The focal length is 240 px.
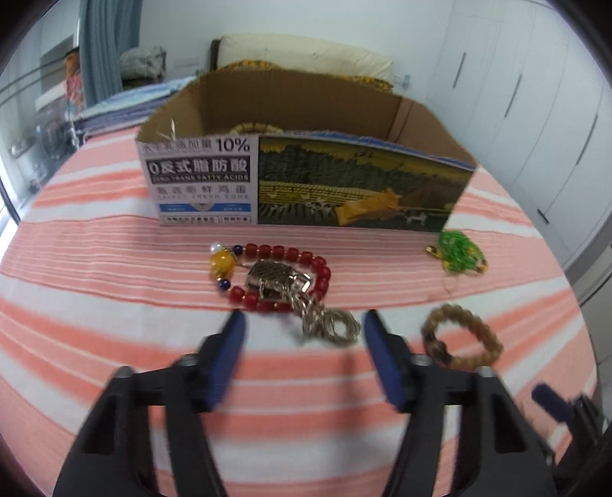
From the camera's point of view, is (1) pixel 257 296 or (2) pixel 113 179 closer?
(1) pixel 257 296

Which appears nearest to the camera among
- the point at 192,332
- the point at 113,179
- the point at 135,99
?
the point at 192,332

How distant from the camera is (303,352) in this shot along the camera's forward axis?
0.130 metres

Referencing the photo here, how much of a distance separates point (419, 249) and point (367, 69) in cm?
239.2

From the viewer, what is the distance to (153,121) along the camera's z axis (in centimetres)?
14.4

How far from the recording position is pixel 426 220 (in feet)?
0.659

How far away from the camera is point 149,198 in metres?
0.192

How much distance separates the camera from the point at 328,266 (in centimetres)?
17.3

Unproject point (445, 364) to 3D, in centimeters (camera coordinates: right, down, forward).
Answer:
(9.8, 7.7, 12.8)

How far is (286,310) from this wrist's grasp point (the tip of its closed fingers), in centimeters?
1.8

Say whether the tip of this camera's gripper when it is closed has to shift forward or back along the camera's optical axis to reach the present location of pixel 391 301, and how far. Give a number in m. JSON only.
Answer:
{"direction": "forward", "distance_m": 0.030}

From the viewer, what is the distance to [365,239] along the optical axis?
0.643 ft

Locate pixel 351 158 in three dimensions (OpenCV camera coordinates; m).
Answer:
(0.032, -0.063, 0.145)

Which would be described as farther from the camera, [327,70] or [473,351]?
[327,70]

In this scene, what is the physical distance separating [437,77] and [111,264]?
3.130 meters

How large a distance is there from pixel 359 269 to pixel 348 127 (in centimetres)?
23.9

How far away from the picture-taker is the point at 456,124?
1.783 meters

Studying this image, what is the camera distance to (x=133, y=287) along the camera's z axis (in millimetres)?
135

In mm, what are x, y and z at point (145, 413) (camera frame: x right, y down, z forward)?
(-57, 58, 55)

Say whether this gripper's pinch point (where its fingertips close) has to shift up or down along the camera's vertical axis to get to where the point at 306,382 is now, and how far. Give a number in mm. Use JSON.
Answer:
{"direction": "down", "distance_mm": 38}

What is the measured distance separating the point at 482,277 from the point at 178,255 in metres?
0.278

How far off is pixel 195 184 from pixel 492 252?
314 millimetres

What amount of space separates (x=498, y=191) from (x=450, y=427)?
449 mm

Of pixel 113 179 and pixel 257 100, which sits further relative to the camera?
pixel 257 100

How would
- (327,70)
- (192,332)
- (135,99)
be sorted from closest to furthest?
(192,332) → (135,99) → (327,70)

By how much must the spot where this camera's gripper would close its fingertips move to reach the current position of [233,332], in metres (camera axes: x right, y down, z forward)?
(-0.031, 0.000, -0.035)

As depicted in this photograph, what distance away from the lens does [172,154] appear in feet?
0.418
